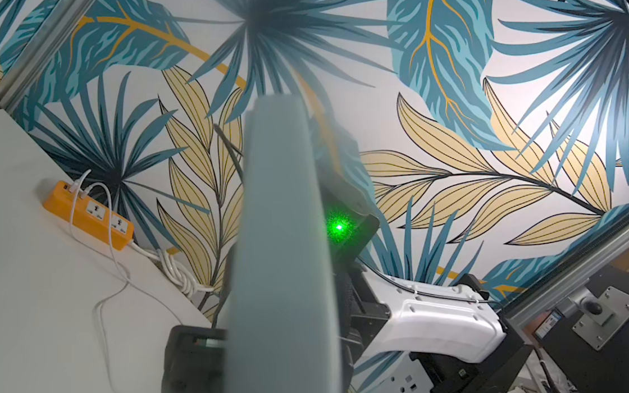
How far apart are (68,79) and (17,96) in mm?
108

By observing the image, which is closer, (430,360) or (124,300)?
(430,360)

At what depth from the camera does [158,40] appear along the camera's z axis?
2.229 feet

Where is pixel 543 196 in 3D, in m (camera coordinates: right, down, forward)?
(0.438, -0.005, 0.792)

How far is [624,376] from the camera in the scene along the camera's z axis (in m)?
0.714

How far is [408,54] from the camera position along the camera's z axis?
0.699 metres

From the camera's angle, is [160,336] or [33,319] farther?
[160,336]

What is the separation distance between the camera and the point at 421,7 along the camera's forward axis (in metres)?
0.676

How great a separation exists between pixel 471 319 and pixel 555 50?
1.752 ft

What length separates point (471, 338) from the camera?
1.395 ft

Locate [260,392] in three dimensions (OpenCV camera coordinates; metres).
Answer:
(-0.010, 0.031, 0.066)

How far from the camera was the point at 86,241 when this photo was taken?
0.638m

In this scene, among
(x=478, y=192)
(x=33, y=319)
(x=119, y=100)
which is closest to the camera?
(x=33, y=319)

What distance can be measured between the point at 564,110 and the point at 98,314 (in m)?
0.872

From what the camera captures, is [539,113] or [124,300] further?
[539,113]

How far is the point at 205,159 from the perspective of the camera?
29.49 inches

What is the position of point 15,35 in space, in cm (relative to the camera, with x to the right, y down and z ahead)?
(-53.9, -27.1, 59.8)

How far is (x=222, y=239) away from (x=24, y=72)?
0.504 m

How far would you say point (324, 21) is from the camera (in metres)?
0.679

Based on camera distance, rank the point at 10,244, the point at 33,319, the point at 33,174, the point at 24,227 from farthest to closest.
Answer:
the point at 33,174 > the point at 24,227 > the point at 10,244 > the point at 33,319

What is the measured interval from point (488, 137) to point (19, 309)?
0.807m

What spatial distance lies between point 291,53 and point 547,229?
602 millimetres

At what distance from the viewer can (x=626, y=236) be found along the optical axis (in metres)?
0.799
